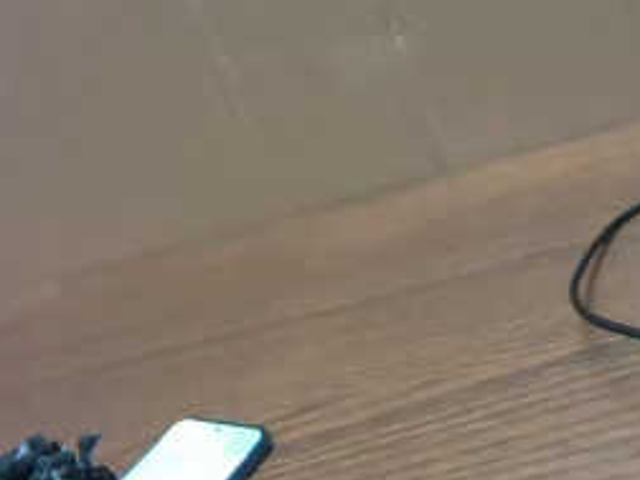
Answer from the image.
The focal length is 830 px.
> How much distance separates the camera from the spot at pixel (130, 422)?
About 0.539 metres.
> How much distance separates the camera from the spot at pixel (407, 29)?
About 0.603 metres.
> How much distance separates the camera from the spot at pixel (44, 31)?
About 0.698 metres.
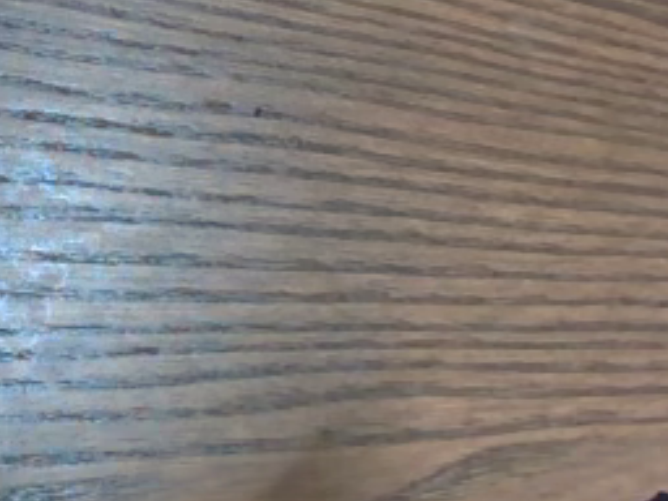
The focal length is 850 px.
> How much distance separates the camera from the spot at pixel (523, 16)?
About 0.160 metres.
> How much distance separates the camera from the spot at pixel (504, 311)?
About 0.154 metres.
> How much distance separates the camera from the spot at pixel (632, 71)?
About 0.175 metres.
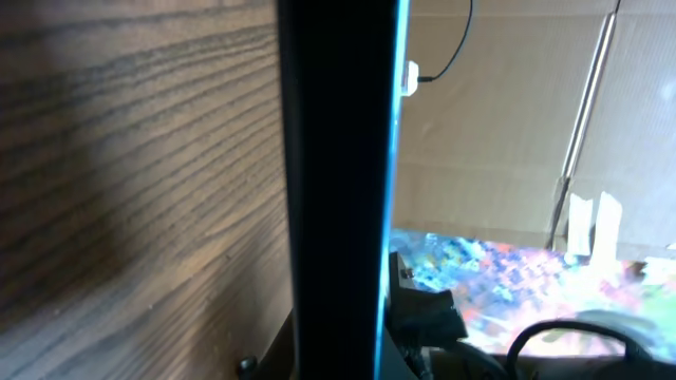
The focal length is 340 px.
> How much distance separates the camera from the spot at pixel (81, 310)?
About 0.106 metres.
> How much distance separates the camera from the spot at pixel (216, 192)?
About 0.166 metres.
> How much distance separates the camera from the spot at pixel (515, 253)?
About 1.031 metres.
